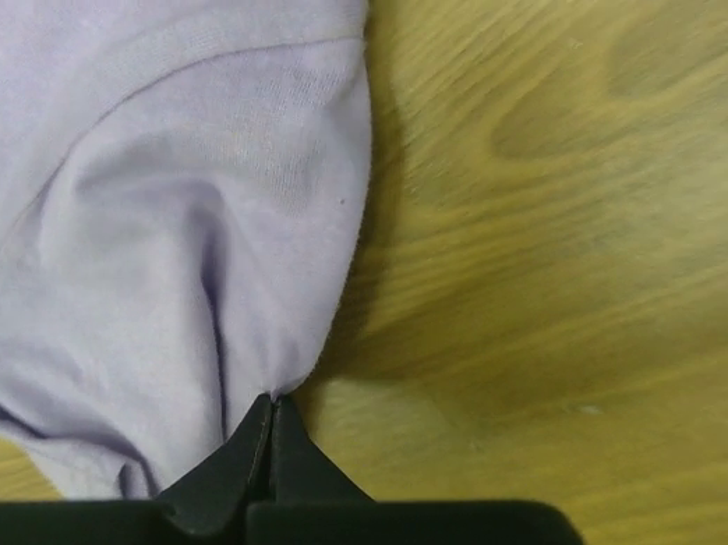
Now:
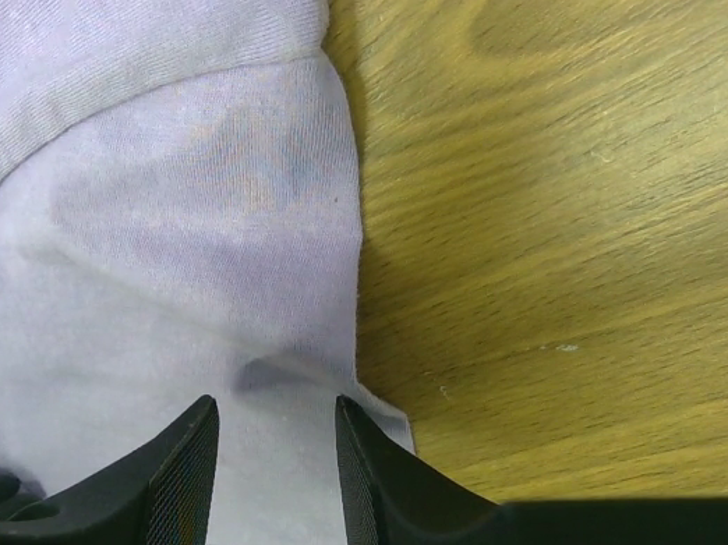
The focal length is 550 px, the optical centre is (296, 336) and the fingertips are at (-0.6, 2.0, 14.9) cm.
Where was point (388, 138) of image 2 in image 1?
[419, 226]
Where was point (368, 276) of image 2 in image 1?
[403, 343]
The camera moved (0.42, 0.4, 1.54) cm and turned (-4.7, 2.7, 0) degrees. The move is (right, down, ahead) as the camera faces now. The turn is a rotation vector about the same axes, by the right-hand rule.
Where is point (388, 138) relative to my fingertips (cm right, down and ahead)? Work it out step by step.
Same point in image 1: (419, 226)
Lens distortion: small
Without the rotation = (419, 226) rotated by (4.7, -2.7, 0) degrees = (394, 179)
Parallax in y = 179 − 138 = 41 px
Pixels from centre = 179 − 336 = -157 px
Depth = (focal length × move down − pixels from centre × move ahead) / parallax = (550 × 0.4 − (-157) × 1.54) / 41 = (220 − (-241.78)) / 41 = 461.78 / 41 = 11.3 cm
Right of the camera = (x − centre x) × depth / focal length = (388 − 296) × 11.3 / 550 = 1.9 cm
Down from the camera = (y − centre y) × depth / focal length = (138 − 336) × 11.3 / 550 = -4.1 cm
From the fingertips = (right, down, depth) − fingertips = (1.9, -4.1, 11.3) − (-0.6, 2.0, 14.9) = (2.5, -6.1, -3.6) cm
Between the fingers? no
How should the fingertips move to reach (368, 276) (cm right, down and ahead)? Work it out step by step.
Same point in image 1: (403, 343)
Lens distortion: small
Without the rotation = (403, 343) rotated by (4.7, -2.7, 0) degrees = (377, 298)
Parallax in y = 298 − 276 = 22 px
Pixels from centre = 298 − 336 = -38 px
Depth = (focal length × move down − pixels from centre × move ahead) / parallax = (550 × 0.4 − (-38) × 1.54) / 22 = (220 − (-58.52)) / 22 = 278.52 / 22 = 12.7 cm
Right of the camera = (x − centre x) × depth / focal length = (368 − 296) × 12.7 / 550 = 1.7 cm
Down from the camera = (y − centre y) × depth / focal length = (276 − 336) × 12.7 / 550 = -1.4 cm
From the fingertips = (right, down, depth) − fingertips = (1.7, -1.4, 12.7) − (-0.6, 2.0, 14.9) = (2.3, -3.4, -2.2) cm
Between the fingers? no
